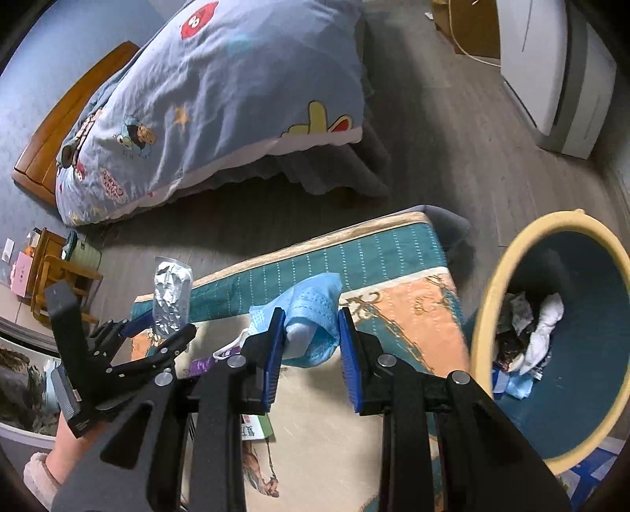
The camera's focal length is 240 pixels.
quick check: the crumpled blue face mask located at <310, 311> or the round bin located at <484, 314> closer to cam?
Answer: the crumpled blue face mask
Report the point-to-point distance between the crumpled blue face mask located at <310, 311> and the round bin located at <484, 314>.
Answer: 0.139 m
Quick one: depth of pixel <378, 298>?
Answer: 0.219 m
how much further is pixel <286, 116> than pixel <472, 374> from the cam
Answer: 0.089 m
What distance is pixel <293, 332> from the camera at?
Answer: 0.112 m
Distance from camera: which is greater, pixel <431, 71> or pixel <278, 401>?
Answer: pixel <431, 71>
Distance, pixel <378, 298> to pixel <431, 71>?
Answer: 0.949 m
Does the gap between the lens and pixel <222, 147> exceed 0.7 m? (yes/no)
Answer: no
